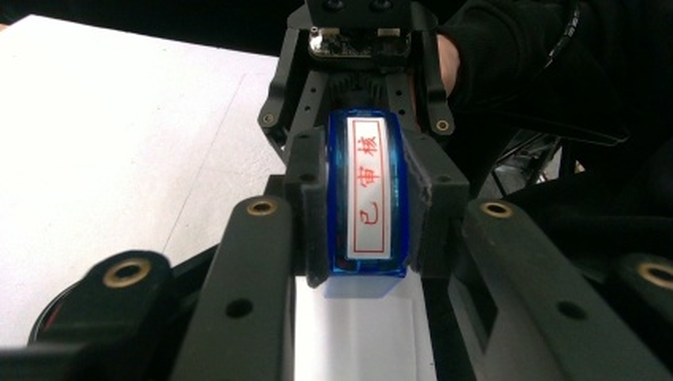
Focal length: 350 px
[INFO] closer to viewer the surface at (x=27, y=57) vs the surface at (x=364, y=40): surface at (x=364, y=40)
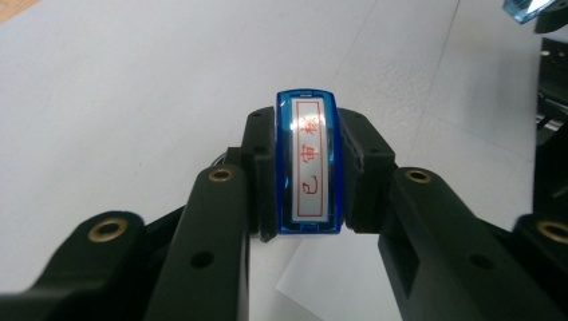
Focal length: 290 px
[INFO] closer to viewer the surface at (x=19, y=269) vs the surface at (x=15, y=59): surface at (x=19, y=269)
